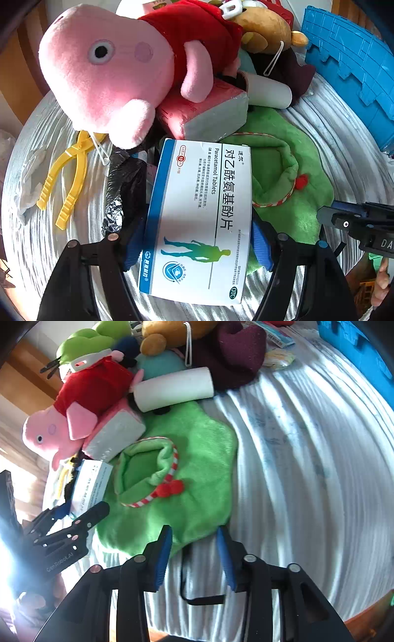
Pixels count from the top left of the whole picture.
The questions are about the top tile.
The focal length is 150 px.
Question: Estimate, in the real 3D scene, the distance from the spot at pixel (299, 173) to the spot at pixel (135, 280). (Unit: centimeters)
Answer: About 22.0 centimetres.

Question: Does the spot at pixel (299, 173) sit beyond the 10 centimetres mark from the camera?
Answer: Yes.

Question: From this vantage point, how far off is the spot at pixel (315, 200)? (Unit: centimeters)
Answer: About 13.8 centimetres.

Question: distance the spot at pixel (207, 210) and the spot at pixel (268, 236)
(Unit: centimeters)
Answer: About 4.1 centimetres.

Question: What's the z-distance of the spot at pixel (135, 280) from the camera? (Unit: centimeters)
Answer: About 10.5 centimetres.

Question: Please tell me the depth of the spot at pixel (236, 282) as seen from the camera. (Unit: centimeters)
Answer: About 7.1 centimetres.

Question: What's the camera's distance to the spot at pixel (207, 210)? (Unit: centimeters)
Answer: About 9.2 centimetres.

